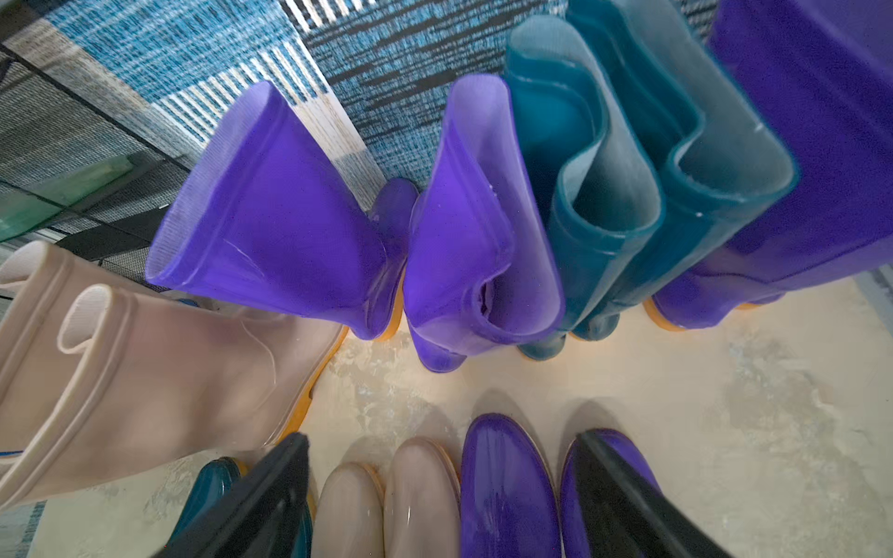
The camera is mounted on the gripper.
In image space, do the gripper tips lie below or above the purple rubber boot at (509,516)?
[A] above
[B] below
A
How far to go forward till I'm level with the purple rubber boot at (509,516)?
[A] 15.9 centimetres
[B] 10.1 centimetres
B
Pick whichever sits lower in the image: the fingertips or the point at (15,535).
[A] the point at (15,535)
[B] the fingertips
A
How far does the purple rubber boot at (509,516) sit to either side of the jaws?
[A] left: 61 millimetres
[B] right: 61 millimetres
B
